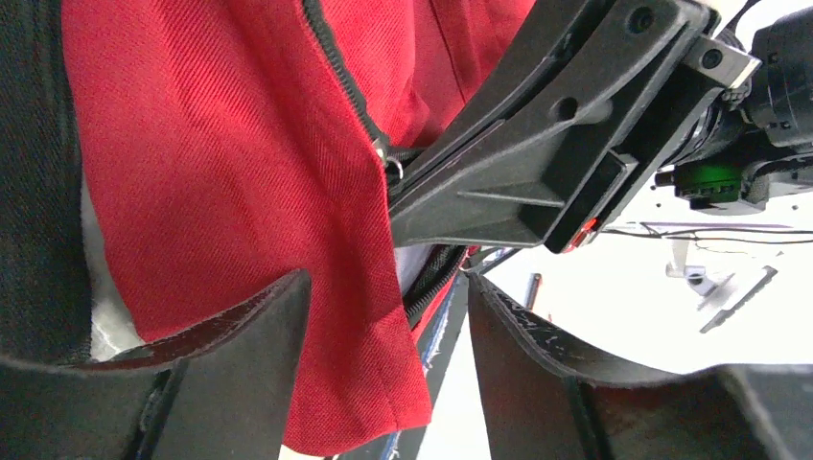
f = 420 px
side shift to align with the zipper @ 336,67:
Left: 1.3 cm.
distance from camera to the zipper @ 336,67:
11.2 cm.
